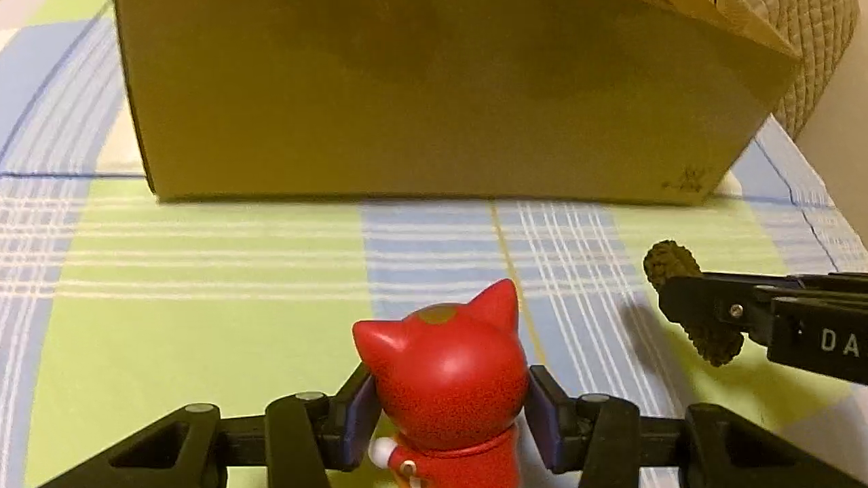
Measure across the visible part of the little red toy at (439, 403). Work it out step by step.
True size ≈ 3.9 cm
Endpoints: (385, 411), (526, 391)
Size in the image = √((526 − 385)² + (411 − 391)²) = 142 px
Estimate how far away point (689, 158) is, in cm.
27.3
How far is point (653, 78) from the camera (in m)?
0.215
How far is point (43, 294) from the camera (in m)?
0.169
